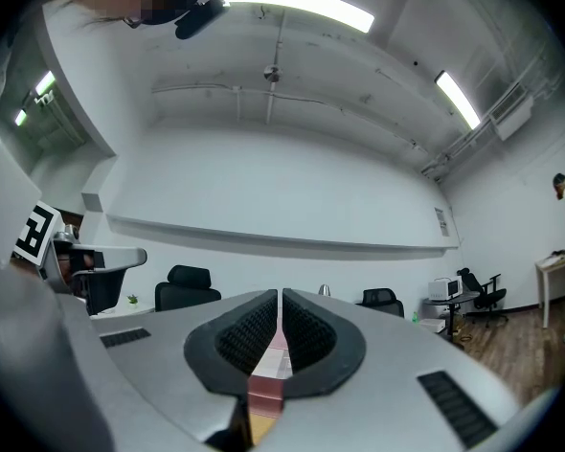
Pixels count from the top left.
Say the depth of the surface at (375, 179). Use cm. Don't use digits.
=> One hundred eighty centimetres.
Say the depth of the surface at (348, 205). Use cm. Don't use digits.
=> One hundred fifty-two centimetres.
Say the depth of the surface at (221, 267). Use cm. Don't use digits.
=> One hundred nineteen centimetres.
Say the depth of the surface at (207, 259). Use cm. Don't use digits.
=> One hundred eighteen centimetres.
